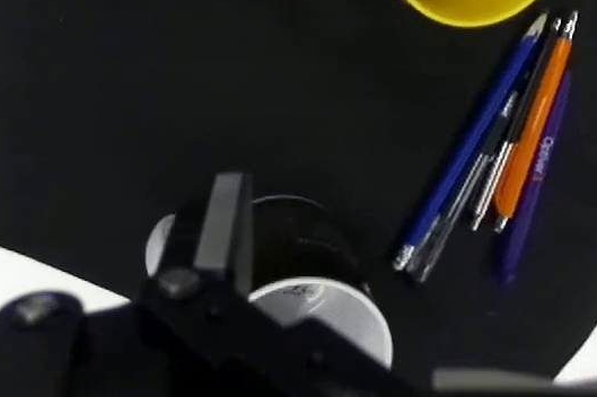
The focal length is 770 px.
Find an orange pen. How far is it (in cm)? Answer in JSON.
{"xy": [517, 169], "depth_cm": 45.9}
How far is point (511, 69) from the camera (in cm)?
44.5
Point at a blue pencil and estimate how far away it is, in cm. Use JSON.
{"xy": [462, 156], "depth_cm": 45.5}
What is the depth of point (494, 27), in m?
0.443
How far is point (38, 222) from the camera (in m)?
0.436
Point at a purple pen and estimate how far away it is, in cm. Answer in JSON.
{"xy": [523, 220], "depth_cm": 47.1}
